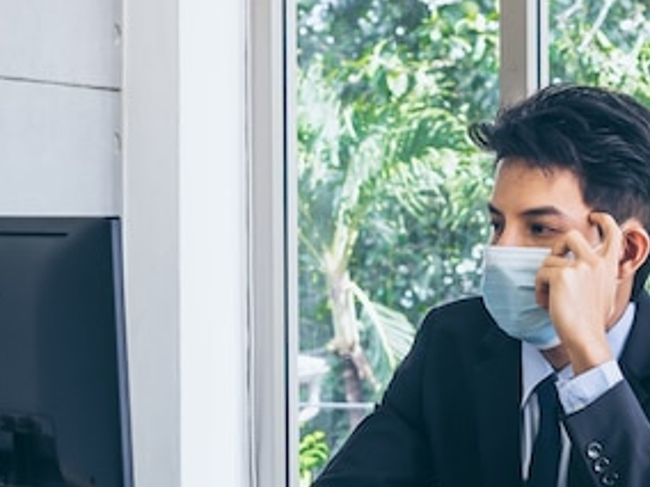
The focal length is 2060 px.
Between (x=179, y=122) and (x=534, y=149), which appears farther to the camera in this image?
(x=179, y=122)

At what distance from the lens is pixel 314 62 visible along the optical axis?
423 centimetres

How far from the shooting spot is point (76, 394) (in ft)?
7.53

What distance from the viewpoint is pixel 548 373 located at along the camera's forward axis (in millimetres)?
2604

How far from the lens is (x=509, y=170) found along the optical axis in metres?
2.63

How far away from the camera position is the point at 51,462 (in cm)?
236

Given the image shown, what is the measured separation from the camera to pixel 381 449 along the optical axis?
271cm

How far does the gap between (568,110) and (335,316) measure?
1.60 metres

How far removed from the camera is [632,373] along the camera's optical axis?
2576mm

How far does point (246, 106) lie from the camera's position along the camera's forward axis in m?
4.25

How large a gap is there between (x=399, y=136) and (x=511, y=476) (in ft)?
5.32

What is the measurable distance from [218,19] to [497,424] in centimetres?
173

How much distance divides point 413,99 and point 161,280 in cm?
62

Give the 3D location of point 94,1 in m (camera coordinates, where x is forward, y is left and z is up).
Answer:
(3.91, 0.43, 0.46)

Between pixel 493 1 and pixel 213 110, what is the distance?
1.95 ft

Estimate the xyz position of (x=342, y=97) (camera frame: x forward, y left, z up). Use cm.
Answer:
(420, -4, 30)

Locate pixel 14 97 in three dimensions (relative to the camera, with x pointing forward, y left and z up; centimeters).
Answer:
(362, 54, 26)

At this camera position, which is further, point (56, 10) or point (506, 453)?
point (56, 10)

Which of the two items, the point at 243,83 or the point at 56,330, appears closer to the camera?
the point at 56,330

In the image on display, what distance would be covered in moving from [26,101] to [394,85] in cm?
83

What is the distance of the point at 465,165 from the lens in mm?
4078
